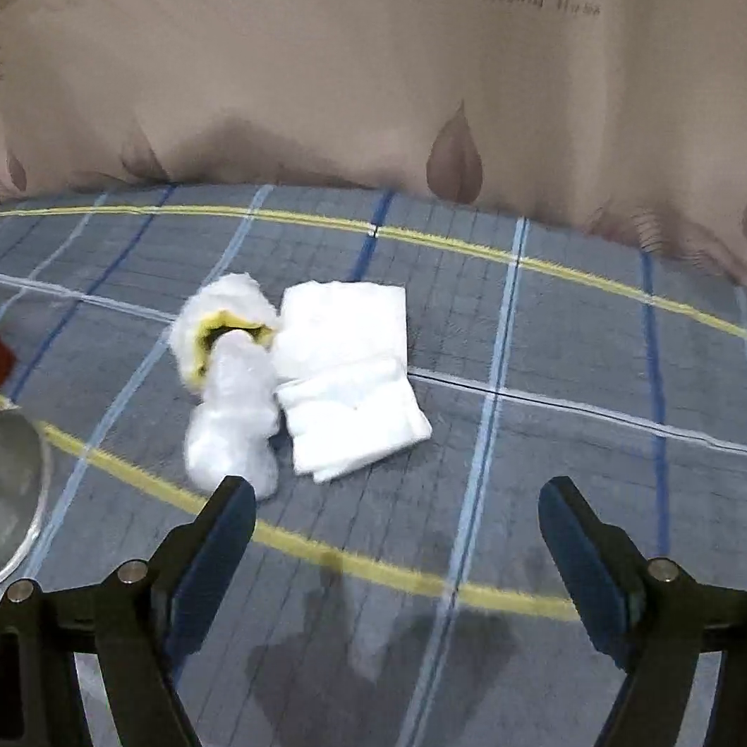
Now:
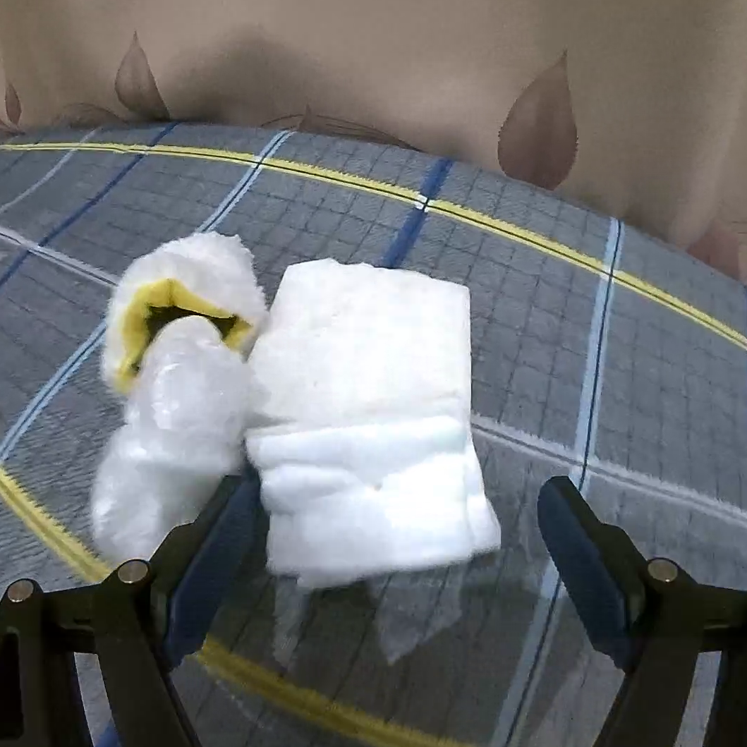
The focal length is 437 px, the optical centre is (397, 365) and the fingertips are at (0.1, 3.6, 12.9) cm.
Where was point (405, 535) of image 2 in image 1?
[373, 435]
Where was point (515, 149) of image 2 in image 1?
[440, 177]
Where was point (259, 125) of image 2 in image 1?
[243, 182]
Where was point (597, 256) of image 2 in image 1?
[506, 249]
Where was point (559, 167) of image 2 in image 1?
[473, 186]
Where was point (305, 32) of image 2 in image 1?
[269, 107]
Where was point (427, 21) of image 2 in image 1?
[360, 90]
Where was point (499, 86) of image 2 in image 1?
[420, 131]
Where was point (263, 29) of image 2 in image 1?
[237, 104]
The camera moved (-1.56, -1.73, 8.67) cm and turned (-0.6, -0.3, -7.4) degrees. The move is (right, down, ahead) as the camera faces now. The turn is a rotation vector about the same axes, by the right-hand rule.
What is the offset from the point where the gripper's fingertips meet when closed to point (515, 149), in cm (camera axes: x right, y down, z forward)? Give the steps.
Same point in image 1: (440, 177)
Lens distortion: too large to triangulate
Depth ≈ 22.4 cm
Right of the camera ≈ 6.8 cm
Down from the camera ≈ -12.5 cm
Offset = (right, down, depth) − fingertips = (6.8, -12.5, 22.4) − (0.1, 3.6, 12.9) = (6.7, -16.1, 9.5) cm
Would the fingertips close on that exact spot? no
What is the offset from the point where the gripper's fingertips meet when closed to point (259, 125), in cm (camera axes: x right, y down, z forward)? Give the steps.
Same point in image 1: (243, 182)
Lens distortion: too large to triangulate
Depth ≈ 25.4 cm
Right of the camera ≈ -9.5 cm
Down from the camera ≈ -16.3 cm
Offset = (right, down, depth) − fingertips = (-9.5, -16.3, 25.4) − (0.1, 3.6, 12.9) = (-9.6, -19.9, 12.5) cm
Would the fingertips close on that exact spot? no
